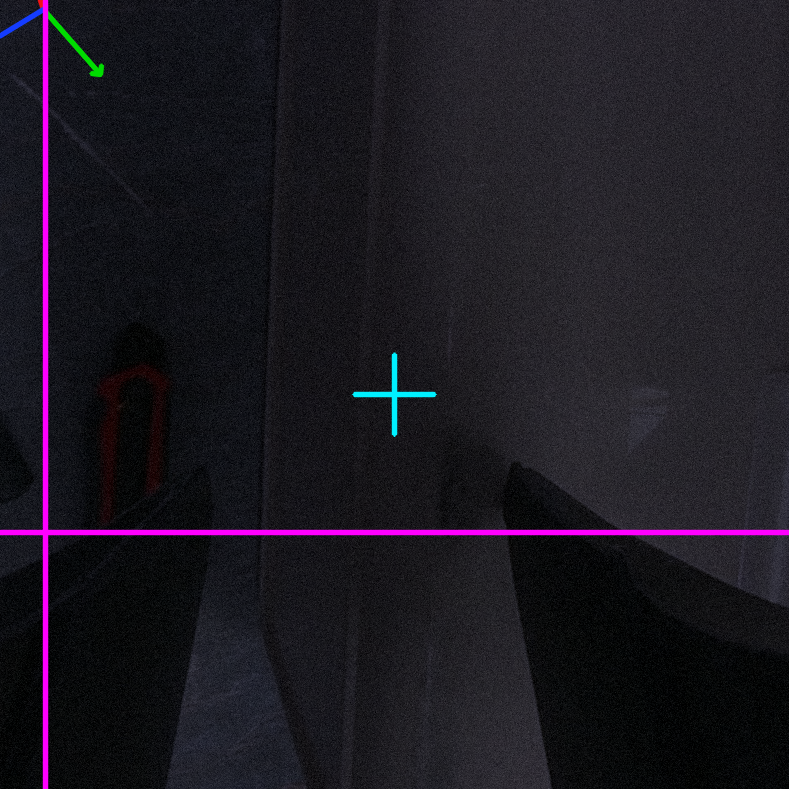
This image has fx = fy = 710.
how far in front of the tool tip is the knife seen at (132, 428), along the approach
Around 9.1 centimeters forward.
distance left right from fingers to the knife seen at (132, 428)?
9.2 centimeters to the left.
